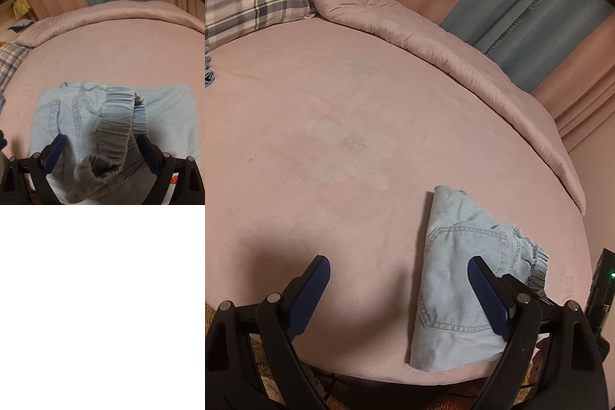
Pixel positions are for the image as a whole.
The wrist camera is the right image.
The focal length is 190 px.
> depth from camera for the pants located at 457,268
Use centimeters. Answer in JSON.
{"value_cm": 17.2}
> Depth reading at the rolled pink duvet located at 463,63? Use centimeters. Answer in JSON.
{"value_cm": 51.0}
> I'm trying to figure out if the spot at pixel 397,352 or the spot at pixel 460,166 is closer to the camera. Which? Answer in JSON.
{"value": "spot at pixel 397,352"}
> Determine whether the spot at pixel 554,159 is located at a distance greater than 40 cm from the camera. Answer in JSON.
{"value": true}
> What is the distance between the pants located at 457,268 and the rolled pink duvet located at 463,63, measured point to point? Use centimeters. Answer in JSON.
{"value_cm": 65.0}
